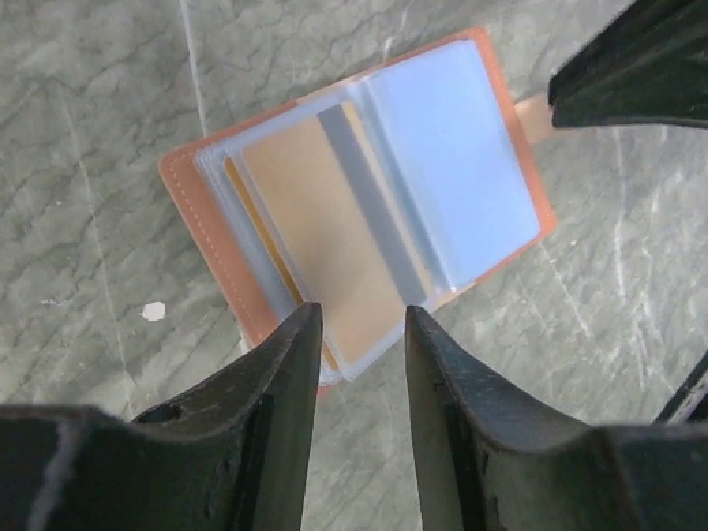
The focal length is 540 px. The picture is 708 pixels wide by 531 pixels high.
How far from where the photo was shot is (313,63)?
206 millimetres

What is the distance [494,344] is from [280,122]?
0.476ft

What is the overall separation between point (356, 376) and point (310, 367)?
0.296ft

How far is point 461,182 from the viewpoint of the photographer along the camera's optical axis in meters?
0.23

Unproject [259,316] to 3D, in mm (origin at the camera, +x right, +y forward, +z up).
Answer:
(-33, 192, -18)

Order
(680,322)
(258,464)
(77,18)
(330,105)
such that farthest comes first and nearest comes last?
(680,322) → (330,105) → (77,18) → (258,464)

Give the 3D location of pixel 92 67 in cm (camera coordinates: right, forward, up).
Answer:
(-8.4, 17.1, 6.4)

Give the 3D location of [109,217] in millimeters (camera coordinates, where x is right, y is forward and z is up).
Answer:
(-80, 176, 16)

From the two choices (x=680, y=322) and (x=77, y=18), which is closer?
(x=77, y=18)

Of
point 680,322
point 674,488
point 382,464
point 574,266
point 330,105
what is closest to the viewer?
point 674,488

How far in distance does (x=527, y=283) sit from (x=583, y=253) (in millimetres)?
44

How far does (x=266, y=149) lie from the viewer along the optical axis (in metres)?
0.19

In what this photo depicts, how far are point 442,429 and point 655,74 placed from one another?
4.36 inches

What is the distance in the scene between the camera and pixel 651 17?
0.435ft

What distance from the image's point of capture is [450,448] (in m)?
0.08

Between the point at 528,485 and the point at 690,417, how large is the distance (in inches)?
14.84

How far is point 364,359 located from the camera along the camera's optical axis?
0.685 ft

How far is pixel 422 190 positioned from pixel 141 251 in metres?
0.11

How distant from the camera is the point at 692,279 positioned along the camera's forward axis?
334mm

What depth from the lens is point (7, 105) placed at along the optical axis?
16.1cm

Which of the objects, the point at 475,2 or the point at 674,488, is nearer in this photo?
the point at 674,488

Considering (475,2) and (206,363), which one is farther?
(475,2)

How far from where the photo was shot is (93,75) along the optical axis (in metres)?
0.17
